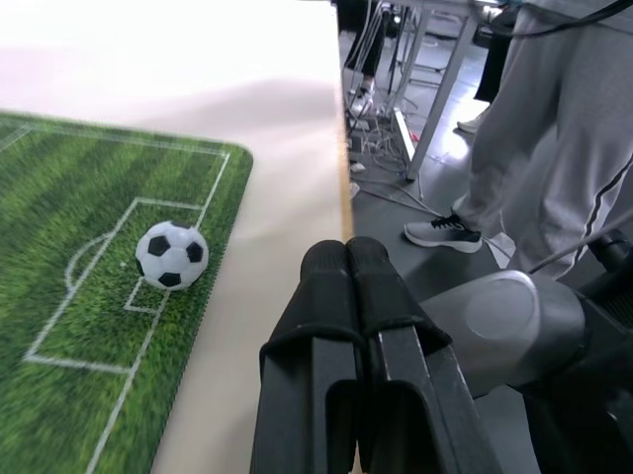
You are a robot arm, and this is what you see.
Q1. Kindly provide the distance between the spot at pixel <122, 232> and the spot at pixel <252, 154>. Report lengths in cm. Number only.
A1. 8.5

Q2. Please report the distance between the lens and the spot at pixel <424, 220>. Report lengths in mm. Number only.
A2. 1381

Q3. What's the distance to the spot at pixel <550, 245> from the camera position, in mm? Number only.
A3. 946

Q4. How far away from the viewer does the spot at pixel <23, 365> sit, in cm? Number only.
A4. 10.8

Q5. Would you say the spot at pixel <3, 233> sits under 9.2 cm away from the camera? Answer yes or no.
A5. No.

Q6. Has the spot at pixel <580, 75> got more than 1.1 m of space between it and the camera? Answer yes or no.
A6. No.

